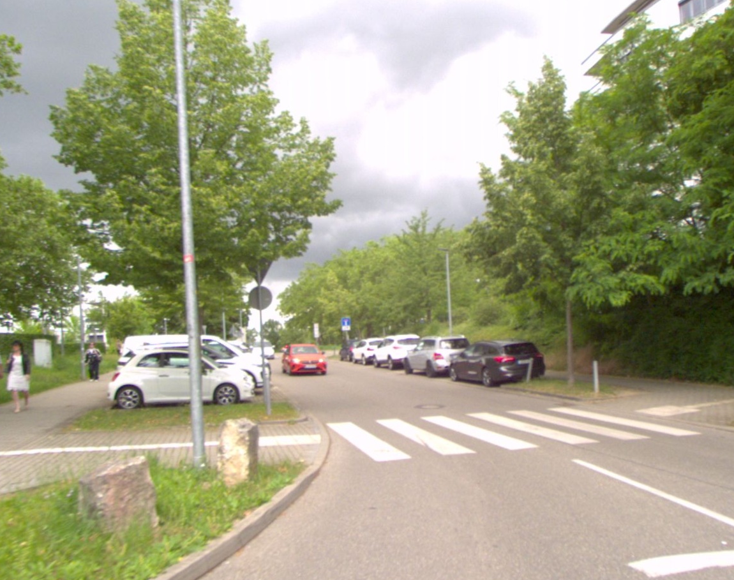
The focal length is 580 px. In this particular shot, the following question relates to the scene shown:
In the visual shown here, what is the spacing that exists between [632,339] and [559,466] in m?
12.1

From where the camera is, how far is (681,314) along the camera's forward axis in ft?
55.0

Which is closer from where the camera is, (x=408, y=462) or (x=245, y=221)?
(x=408, y=462)

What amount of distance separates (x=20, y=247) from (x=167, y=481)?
31261mm

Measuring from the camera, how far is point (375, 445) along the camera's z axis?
9387mm

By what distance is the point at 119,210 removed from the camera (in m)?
11.7

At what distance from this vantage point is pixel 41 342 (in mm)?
29570

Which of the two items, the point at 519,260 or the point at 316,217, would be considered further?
the point at 519,260

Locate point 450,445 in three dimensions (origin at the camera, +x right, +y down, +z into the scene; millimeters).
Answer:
(1419, 2603, 9416)

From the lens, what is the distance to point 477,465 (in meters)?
7.84

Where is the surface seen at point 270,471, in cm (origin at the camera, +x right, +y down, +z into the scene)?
(-115, 221, 692)

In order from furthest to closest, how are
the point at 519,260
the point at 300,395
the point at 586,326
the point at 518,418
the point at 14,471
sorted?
the point at 586,326, the point at 300,395, the point at 519,260, the point at 518,418, the point at 14,471

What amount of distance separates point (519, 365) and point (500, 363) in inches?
22.6

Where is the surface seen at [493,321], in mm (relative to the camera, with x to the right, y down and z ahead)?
(7000, 1773, 31415)

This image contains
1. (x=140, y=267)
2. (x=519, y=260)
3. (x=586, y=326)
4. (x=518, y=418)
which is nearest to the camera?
(x=140, y=267)

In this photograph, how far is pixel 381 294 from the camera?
132 ft

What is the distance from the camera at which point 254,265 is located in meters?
12.1

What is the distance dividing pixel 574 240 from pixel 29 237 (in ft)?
94.5

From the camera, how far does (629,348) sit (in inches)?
703

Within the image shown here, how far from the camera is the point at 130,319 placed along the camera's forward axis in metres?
50.2

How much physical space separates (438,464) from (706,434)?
5.09 meters

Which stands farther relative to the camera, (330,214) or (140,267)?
(330,214)

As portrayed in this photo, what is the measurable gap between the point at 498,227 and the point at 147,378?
945cm
